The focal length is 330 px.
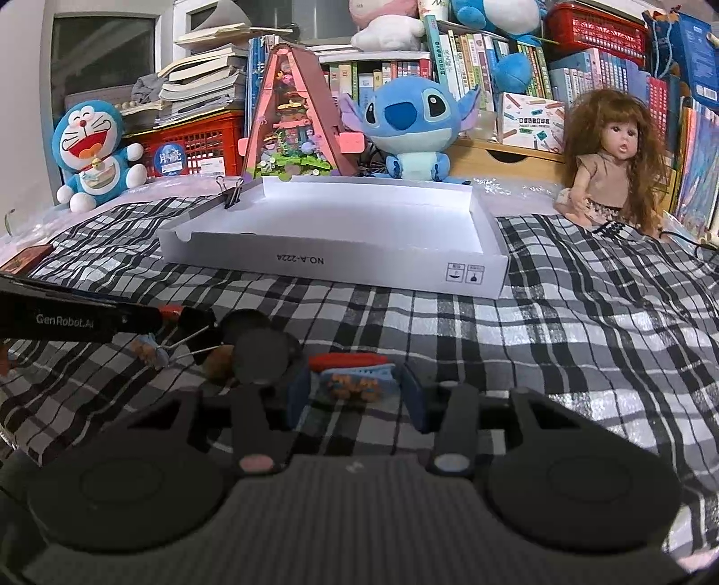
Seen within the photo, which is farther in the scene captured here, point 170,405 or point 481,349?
point 481,349

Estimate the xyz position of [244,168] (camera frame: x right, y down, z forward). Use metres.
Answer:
(-0.186, -0.198, 0.521)

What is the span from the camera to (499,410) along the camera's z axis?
0.258ft

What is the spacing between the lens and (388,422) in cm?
14.7

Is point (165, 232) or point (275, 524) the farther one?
point (165, 232)

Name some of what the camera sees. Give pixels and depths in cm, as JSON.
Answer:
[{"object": "blue plush", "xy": [416, 122], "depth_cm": 41.6}, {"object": "brown-haired doll", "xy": [616, 157], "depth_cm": 36.7}]

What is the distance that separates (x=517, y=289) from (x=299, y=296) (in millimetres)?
169

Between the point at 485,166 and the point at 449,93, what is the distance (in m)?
0.155

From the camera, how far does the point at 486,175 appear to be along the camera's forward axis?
52.5 cm

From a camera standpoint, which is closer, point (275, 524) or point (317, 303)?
point (275, 524)

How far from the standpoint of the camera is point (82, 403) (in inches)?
5.36

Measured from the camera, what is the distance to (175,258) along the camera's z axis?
0.919 feet

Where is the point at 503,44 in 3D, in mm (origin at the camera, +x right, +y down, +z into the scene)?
(283, -459, 466)

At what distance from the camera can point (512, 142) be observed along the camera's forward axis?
1.645ft

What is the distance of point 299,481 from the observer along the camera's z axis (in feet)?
0.167

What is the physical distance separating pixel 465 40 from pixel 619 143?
13.31 inches

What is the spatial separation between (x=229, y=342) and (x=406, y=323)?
10.9cm

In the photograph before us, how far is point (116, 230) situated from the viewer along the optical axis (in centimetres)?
38.6
